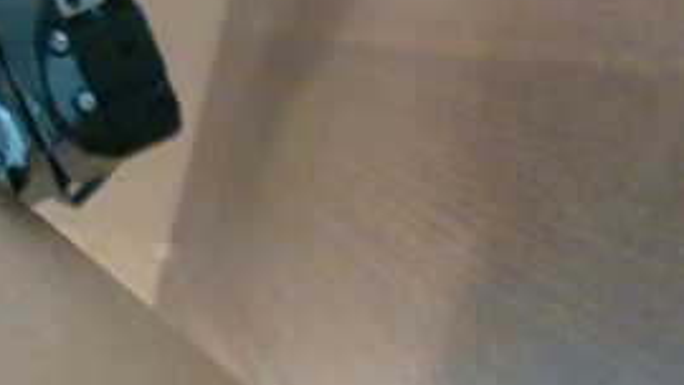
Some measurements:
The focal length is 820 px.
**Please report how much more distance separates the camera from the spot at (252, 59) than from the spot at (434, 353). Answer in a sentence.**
Relative to the camera, the spot at (252, 59) is deeper than the spot at (434, 353) by 415 mm.

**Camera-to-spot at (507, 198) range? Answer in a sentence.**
The spot at (507, 198) has a depth from the camera of 373 mm.

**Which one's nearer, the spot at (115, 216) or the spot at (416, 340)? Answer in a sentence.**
Looking at the spot at (115, 216) and the spot at (416, 340), the camera sits closer to the spot at (416, 340).

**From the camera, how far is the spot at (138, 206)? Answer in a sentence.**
The picture puts the spot at (138, 206) at a depth of 986 mm.

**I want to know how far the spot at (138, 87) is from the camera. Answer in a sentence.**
Relative to the camera, the spot at (138, 87) sits at a depth of 293 mm.

